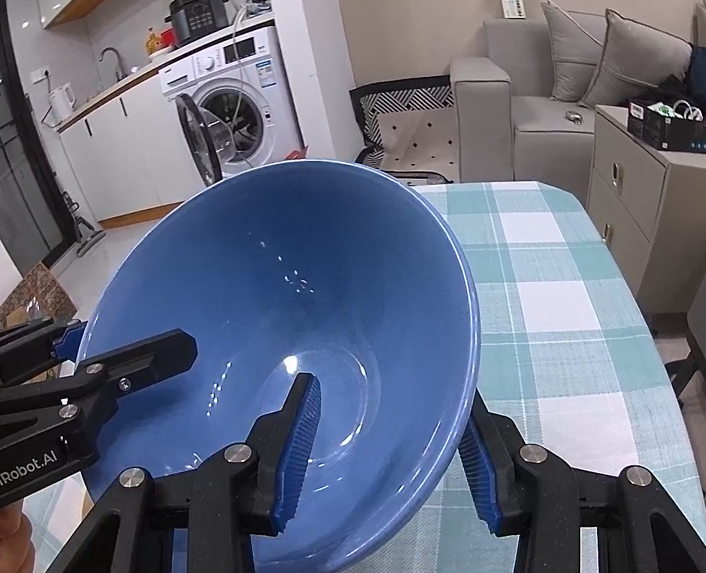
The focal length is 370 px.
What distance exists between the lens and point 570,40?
42.38 inches

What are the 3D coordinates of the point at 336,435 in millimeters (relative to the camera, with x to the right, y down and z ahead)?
(-8, 67, 158)

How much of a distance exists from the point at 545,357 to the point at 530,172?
1.03 metres

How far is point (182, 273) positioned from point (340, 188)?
92mm

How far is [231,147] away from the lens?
1387 millimetres

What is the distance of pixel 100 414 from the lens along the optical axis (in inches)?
3.95

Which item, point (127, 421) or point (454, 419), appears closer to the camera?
point (454, 419)

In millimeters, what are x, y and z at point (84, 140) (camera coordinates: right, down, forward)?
(-1776, -948, 1778)

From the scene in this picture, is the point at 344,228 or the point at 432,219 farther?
the point at 344,228

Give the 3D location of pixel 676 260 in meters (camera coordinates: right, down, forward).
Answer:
(0.663, -0.059, 0.535)

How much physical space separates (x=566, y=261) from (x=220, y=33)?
1586mm

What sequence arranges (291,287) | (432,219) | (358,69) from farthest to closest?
(358,69), (291,287), (432,219)

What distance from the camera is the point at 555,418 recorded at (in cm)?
23.8

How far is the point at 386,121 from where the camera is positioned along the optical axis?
1.85 meters

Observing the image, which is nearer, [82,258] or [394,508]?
[394,508]

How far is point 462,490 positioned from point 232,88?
1602mm

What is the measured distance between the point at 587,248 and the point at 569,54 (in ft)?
4.39

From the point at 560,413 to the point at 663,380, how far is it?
10.9 cm

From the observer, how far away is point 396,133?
1.89m

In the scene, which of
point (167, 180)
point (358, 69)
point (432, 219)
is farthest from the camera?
point (167, 180)

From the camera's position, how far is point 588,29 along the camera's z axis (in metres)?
1.01

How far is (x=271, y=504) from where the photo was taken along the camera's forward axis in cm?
6.5

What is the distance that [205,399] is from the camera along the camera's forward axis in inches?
6.79
